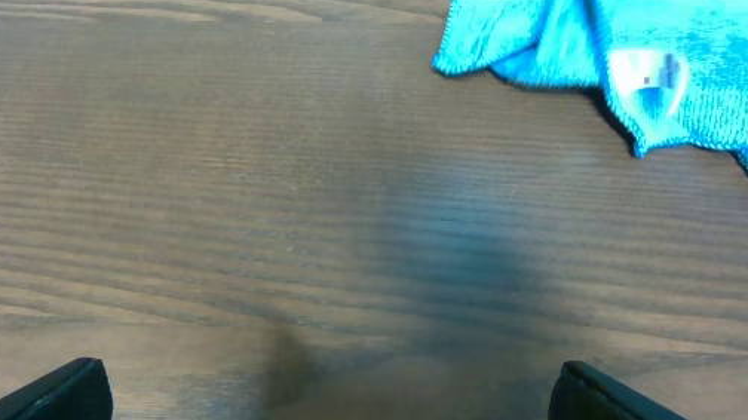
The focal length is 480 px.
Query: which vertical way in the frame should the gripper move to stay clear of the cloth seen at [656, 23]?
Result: down
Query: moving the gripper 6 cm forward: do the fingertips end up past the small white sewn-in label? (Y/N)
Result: N
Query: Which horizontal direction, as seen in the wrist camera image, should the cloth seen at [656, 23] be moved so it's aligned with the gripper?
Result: left
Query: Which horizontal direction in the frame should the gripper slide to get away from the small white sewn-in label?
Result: left
